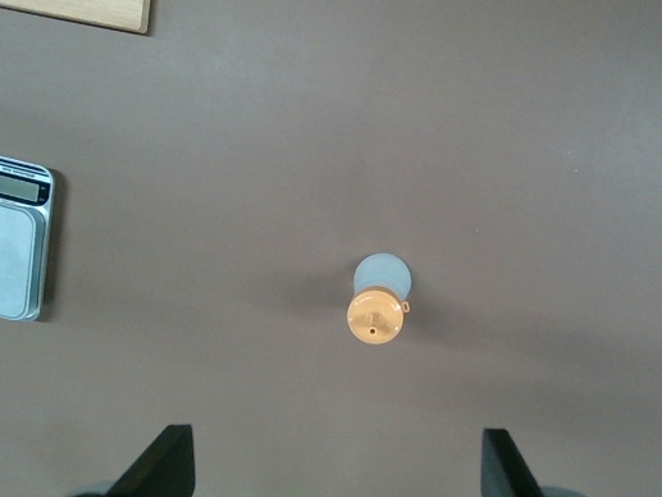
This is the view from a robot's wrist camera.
From the fingertips, the distance to the bottle at (378, 301) comes to 0.30 m.
